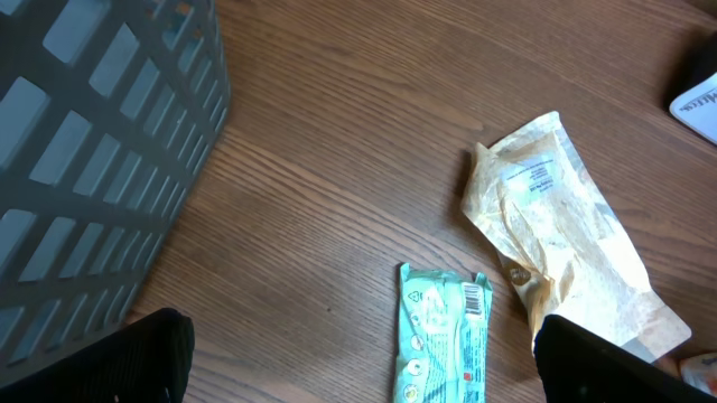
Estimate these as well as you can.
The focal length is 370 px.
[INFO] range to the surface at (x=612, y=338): 0.280 m
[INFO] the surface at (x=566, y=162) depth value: 0.312 m
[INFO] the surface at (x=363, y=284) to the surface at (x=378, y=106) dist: 0.165 m
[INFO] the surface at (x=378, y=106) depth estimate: 0.345 m
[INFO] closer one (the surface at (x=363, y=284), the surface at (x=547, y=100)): the surface at (x=363, y=284)
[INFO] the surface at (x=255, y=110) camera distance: 0.331 m
